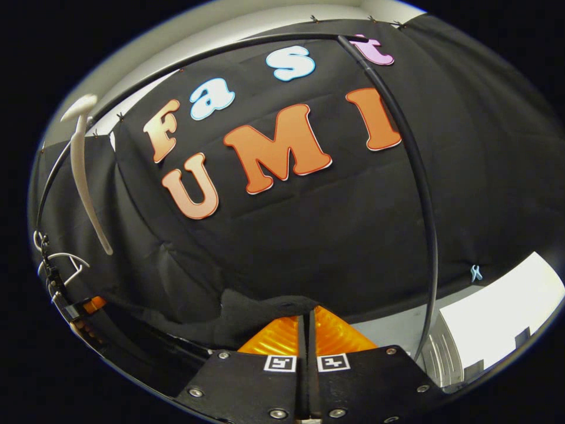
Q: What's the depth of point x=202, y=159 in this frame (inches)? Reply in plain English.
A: Maybe 31.4 inches.
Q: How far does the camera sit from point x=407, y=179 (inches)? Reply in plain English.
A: Around 26.3 inches.
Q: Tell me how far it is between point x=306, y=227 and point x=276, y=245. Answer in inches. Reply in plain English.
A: approx 6.7 inches
